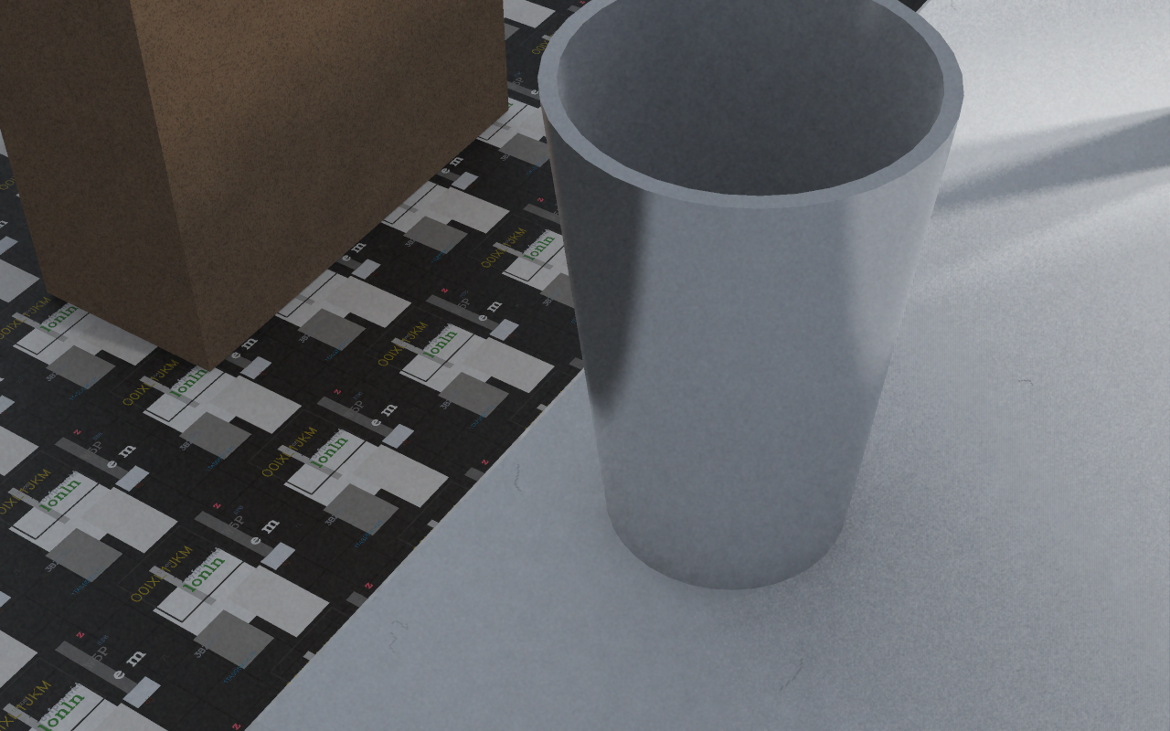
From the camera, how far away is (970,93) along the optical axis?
0.452m

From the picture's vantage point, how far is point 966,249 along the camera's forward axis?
1.344 ft

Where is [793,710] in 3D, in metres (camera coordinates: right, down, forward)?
(0.036, 0.060, 0.321)

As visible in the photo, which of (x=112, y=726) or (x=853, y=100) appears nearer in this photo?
(x=853, y=100)

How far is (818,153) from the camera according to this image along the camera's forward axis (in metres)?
0.328

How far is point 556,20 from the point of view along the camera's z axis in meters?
2.164

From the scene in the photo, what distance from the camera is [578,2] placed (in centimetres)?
219.2

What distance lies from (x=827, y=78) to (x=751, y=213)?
0.061m

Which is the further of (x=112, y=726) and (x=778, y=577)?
(x=112, y=726)

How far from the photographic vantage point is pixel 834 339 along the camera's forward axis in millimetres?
292

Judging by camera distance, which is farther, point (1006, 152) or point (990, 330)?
point (1006, 152)

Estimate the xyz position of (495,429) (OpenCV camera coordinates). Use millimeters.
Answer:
(-81, 58, 1681)

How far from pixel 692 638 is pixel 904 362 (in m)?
0.086

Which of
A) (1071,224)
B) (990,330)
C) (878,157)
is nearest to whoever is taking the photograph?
(878,157)

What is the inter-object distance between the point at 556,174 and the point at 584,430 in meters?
0.091

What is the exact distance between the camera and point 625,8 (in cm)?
30.8

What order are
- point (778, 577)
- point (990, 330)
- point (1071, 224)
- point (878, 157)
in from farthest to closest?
point (1071, 224) → point (990, 330) → point (778, 577) → point (878, 157)

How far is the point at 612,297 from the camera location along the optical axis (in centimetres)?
29.4

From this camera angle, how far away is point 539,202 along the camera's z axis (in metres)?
1.918

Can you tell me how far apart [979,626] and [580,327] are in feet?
0.301

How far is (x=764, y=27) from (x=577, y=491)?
98mm

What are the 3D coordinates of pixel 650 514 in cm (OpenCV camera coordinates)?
(1.2, 2.7, 33.2)

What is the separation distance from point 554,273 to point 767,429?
1536 mm
